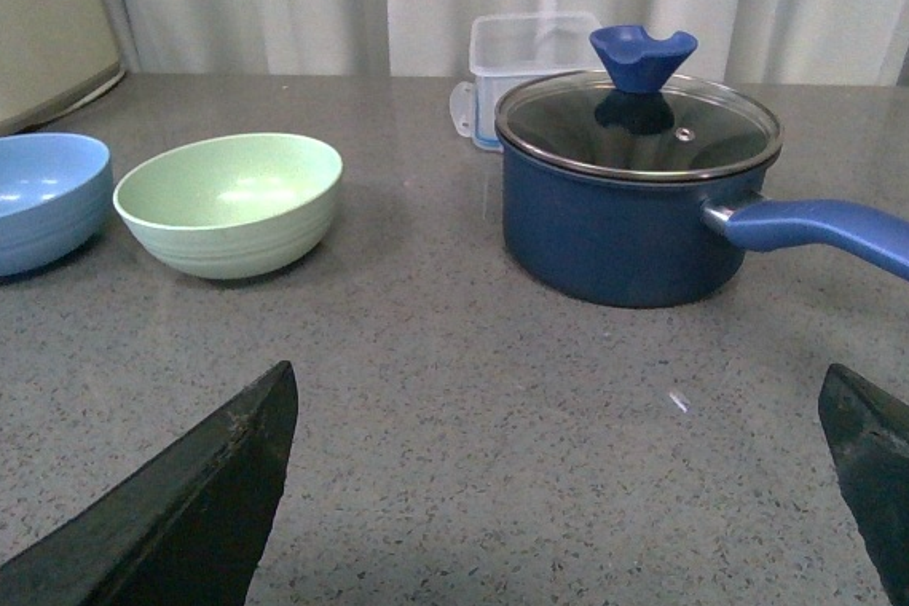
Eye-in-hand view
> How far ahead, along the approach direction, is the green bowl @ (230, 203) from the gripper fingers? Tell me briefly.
Approx. 30.9 centimeters.
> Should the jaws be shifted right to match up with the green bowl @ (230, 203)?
no
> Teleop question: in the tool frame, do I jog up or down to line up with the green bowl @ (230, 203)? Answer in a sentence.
The gripper should go down.
